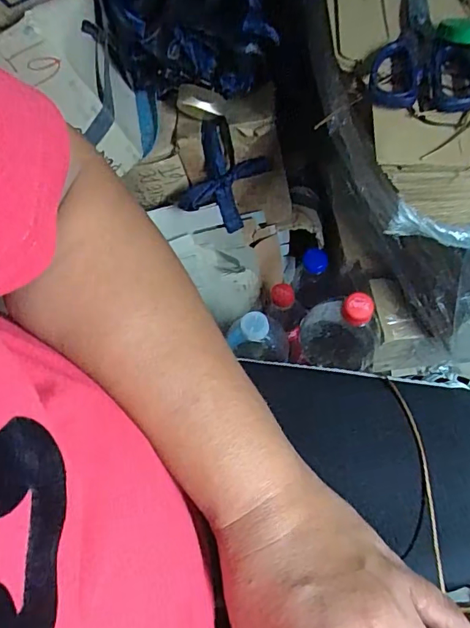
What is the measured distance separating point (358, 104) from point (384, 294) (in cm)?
25.4

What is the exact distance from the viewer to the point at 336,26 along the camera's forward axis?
43.0 cm

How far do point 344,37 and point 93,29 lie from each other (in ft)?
0.73

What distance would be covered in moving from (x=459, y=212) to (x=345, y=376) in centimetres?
15.9

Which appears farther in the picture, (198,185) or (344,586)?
(198,185)

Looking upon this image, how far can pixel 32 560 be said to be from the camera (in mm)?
133

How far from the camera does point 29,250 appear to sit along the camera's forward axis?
0.20 meters

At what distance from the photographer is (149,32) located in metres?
0.48

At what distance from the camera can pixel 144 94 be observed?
0.54 metres

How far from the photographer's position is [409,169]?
347 millimetres

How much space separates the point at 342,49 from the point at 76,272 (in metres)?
0.30

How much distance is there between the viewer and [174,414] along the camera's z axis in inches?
9.05

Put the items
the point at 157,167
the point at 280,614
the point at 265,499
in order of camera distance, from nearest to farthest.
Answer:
1. the point at 280,614
2. the point at 265,499
3. the point at 157,167

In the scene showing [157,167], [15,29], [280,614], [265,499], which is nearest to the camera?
[280,614]

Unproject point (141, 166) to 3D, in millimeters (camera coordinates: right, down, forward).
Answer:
(-99, -157, 518)

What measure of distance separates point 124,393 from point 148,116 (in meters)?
0.40

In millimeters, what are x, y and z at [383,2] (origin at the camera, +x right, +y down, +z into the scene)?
(134, -280, 432)

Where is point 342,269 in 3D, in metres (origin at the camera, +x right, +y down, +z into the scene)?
(0.138, -0.057, 0.614)

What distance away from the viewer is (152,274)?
24.6 centimetres

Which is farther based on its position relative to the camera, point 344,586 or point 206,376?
point 206,376

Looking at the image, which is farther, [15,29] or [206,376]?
[15,29]

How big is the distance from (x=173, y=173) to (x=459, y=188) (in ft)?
1.01

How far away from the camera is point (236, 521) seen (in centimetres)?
22.4
